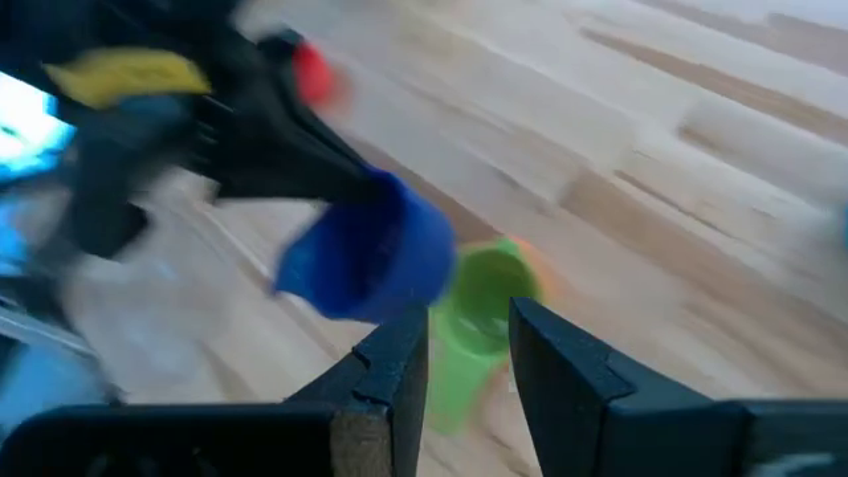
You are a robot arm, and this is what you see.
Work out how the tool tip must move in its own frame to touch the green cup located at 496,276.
right: 0.035 meters, then down: 0.081 meters, then forward: 0.195 meters
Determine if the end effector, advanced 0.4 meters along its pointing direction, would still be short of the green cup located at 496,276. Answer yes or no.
no
